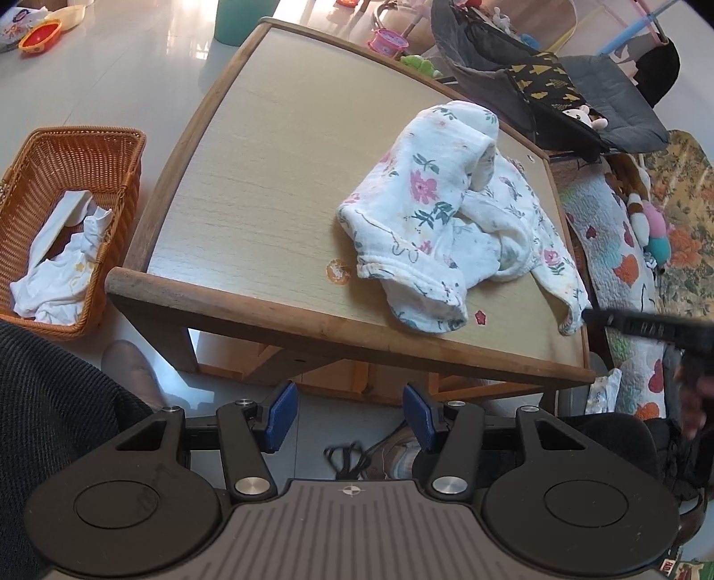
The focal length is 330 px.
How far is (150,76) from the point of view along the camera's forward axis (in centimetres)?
72.3

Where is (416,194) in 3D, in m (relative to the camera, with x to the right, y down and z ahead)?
(0.048, -0.085, 0.239)

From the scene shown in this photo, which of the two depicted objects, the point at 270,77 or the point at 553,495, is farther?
the point at 270,77

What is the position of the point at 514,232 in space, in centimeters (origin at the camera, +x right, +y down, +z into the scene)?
(13.9, -6.4, 25.9)

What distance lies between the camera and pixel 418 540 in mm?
45

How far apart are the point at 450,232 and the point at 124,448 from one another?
26.4cm

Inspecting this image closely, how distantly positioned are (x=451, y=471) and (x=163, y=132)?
0.963 m

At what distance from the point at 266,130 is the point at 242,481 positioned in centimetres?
26.9

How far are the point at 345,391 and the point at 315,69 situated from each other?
561 mm

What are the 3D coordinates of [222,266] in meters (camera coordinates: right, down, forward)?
(-0.083, -0.026, 0.201)

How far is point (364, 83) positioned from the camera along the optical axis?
330mm

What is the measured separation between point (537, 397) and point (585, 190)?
0.745 m

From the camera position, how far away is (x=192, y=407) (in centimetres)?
56.5

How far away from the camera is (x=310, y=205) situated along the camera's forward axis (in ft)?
0.798

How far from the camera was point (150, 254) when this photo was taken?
181 mm

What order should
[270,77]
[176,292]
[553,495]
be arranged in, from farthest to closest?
[270,77] → [176,292] → [553,495]

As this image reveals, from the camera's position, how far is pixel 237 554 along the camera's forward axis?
0.131ft

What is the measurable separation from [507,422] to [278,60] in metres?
0.386

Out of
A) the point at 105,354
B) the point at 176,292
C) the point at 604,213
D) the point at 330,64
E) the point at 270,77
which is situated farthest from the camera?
the point at 604,213

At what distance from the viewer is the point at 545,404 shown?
0.746 meters

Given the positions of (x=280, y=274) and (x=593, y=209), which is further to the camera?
(x=593, y=209)

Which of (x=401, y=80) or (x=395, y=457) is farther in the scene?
(x=395, y=457)

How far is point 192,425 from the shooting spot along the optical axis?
0.088 meters
